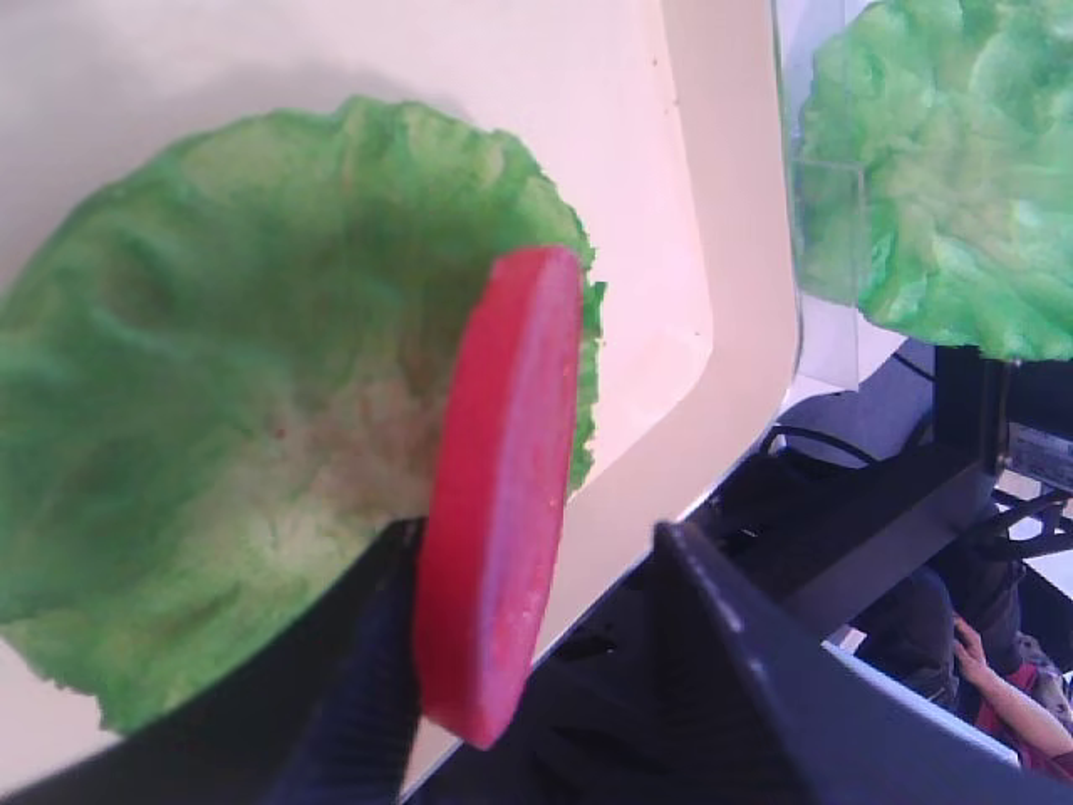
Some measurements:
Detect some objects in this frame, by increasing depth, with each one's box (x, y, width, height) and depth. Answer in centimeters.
- green lettuce leaf: [0, 97, 594, 634], 13.0 cm
- green lettuce leaf: [795, 0, 278, 359], 24.3 cm
- clear plastic piece: [773, 0, 97, 389], 26.1 cm

